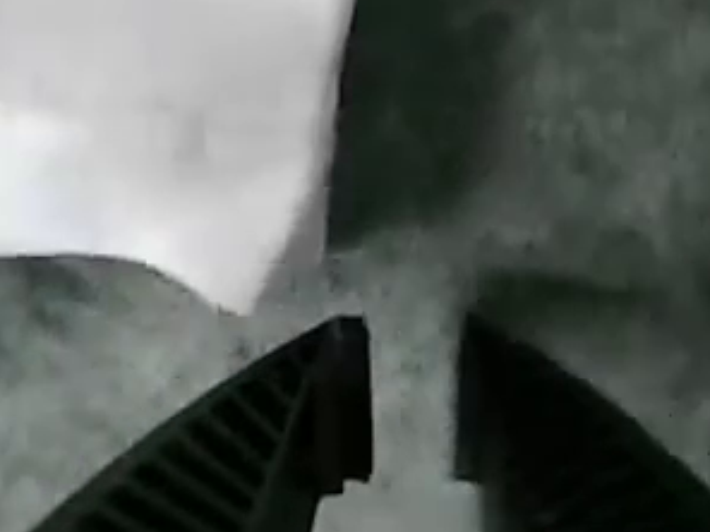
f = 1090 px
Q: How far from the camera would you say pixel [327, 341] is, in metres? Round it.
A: 0.12
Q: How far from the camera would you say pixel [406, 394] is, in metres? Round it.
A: 0.15
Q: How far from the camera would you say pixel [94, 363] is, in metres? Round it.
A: 0.17
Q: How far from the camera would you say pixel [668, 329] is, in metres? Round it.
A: 0.14
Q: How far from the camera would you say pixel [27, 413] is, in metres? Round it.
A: 0.17
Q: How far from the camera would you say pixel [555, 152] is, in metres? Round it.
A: 0.13
